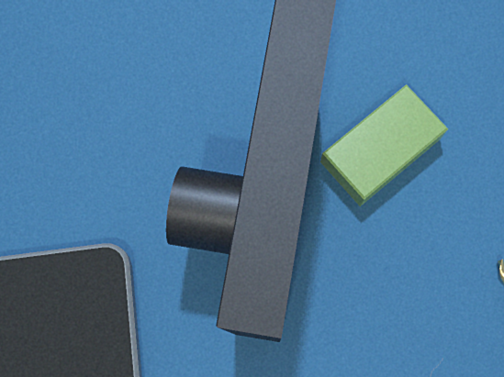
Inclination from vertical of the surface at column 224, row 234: 49 degrees
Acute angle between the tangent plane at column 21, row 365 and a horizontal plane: 0 degrees
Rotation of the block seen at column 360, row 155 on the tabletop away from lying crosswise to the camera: 40 degrees
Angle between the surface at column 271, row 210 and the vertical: 90 degrees
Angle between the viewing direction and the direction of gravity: 14 degrees
